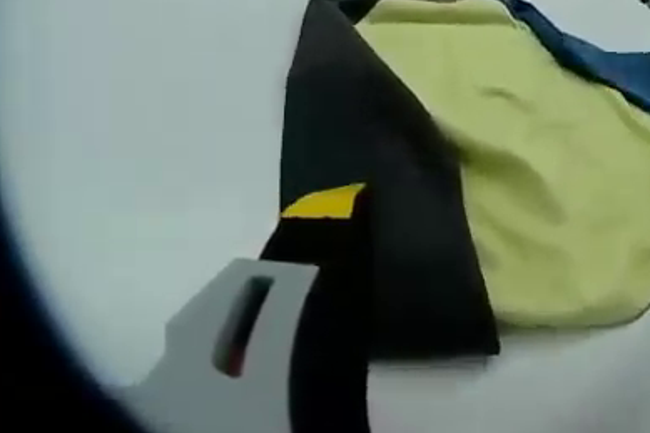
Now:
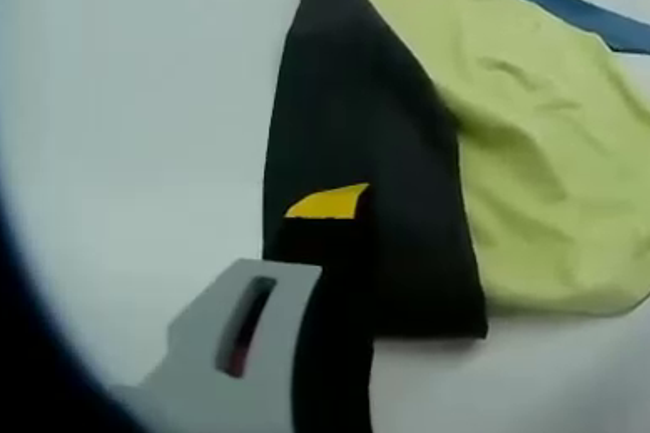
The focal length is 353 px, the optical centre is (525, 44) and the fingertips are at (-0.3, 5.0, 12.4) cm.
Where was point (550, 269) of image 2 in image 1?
[555, 286]
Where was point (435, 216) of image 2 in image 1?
[438, 237]
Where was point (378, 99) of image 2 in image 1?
[376, 132]
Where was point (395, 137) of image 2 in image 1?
[398, 170]
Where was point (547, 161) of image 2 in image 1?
[545, 182]
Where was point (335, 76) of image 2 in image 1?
[335, 115]
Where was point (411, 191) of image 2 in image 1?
[415, 216]
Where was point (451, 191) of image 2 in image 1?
[456, 218]
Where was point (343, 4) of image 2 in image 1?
[338, 43]
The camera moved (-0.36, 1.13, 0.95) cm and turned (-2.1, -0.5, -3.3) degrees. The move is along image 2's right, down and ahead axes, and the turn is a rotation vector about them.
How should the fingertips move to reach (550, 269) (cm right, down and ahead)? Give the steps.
In image 1: (555, 286)
Lens distortion: too large to triangulate
Depth: about 15.4 cm
Right of the camera: about 1.3 cm
Down from the camera: about 11.6 cm
Offset = (right, down, depth) - fingertips = (1.3, 11.6, 15.4) - (-0.3, 5.0, 12.4) = (1.6, 6.6, 3.0) cm
Between the fingers? no
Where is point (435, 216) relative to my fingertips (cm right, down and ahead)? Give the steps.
In image 1: (438, 237)
Lens distortion: too large to triangulate
Depth: about 14.8 cm
Right of the camera: about -4.3 cm
Down from the camera: about 8.1 cm
Offset = (right, down, depth) - fingertips = (-4.3, 8.1, 14.8) - (-0.3, 5.0, 12.4) = (-4.0, 3.1, 2.4) cm
Between the fingers? no
